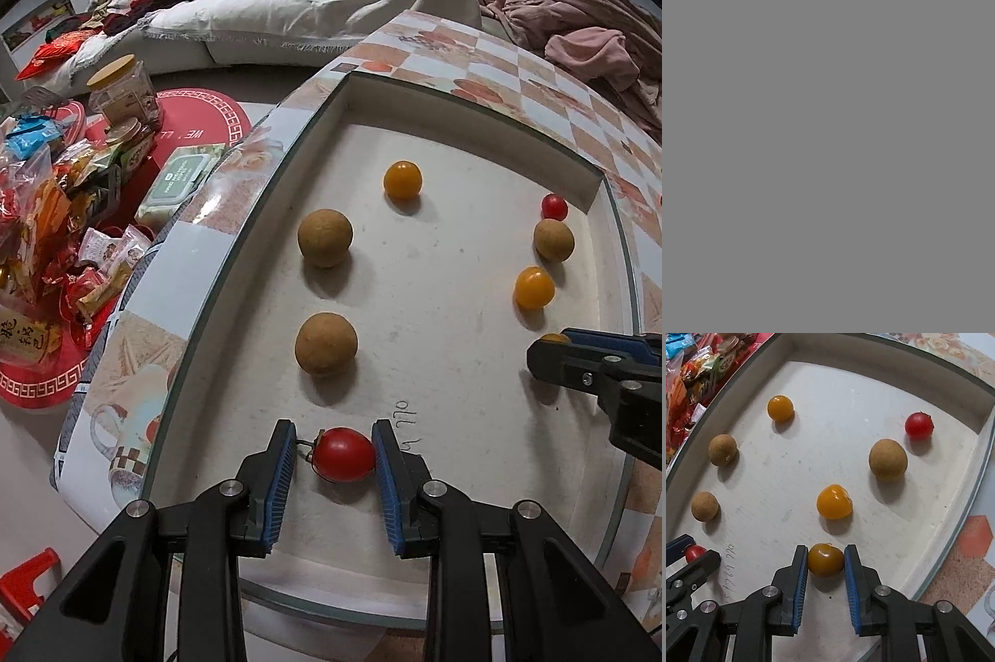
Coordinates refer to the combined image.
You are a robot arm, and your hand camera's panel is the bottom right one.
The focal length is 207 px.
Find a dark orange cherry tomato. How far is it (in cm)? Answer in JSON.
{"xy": [825, 560], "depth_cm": 11.2}
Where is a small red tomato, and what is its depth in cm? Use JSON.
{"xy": [919, 425], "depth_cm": 11.9}
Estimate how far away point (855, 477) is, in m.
0.138
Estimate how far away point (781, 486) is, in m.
0.150
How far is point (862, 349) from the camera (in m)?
0.141
